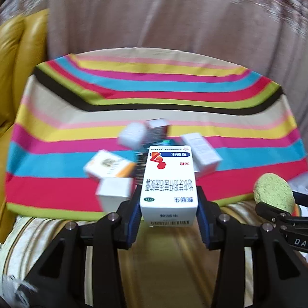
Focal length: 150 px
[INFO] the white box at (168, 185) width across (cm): 4.1
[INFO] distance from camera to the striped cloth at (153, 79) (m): 0.546
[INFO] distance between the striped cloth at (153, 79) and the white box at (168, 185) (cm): 54.2
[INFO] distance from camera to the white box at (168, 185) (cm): 11.0
